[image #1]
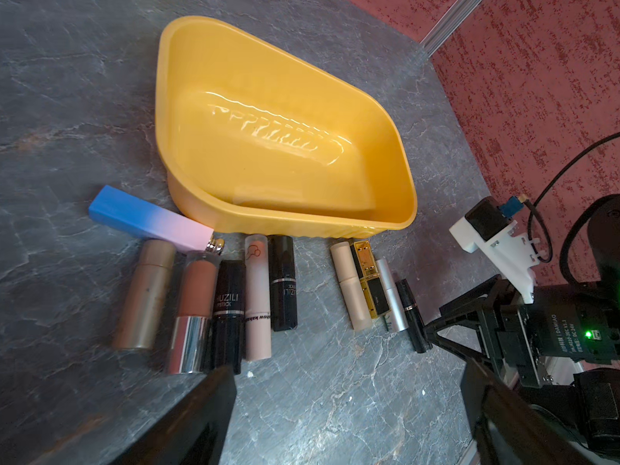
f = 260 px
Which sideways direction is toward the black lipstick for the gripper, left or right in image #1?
Right
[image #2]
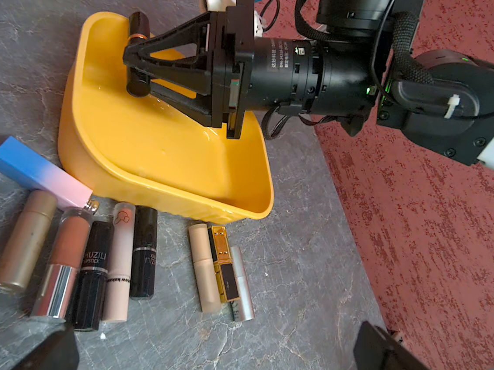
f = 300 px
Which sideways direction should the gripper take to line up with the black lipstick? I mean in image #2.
Left
